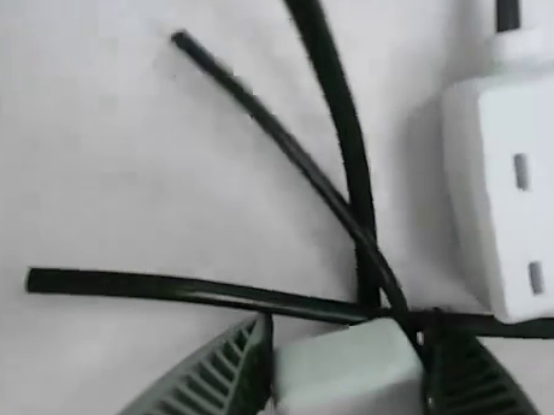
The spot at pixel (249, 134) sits 115 mm from the camera.
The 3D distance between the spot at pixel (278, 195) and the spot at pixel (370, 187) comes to 20 mm.
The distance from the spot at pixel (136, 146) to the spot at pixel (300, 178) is 35 mm.
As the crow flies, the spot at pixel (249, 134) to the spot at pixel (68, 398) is 76 mm.
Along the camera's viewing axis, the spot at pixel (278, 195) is 118 mm out.
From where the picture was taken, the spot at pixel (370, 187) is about 113 mm away.
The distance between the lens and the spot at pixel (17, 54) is 112 mm.
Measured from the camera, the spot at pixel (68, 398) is 130 mm away.
